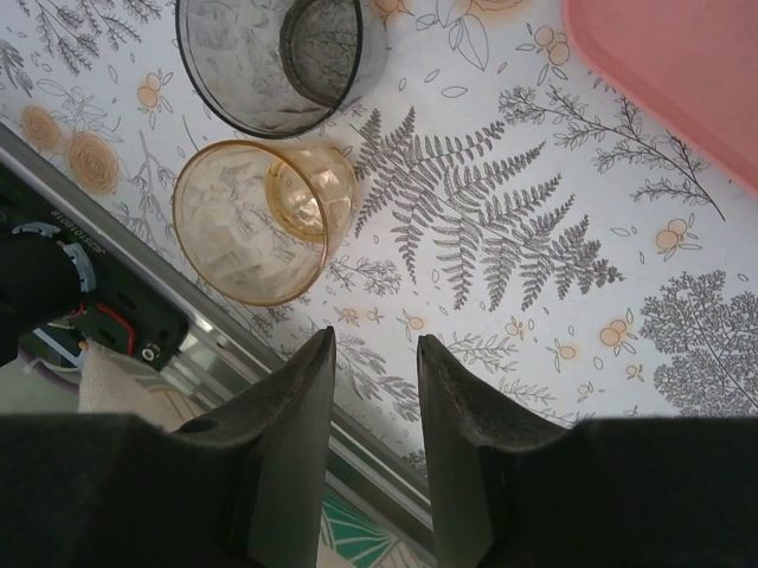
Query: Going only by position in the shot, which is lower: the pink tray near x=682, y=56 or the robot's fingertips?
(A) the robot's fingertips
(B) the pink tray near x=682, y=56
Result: A
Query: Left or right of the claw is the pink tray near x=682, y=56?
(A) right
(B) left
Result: A
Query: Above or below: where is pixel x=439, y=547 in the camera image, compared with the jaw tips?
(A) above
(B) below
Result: B
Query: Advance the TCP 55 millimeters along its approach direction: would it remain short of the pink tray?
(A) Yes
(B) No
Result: A
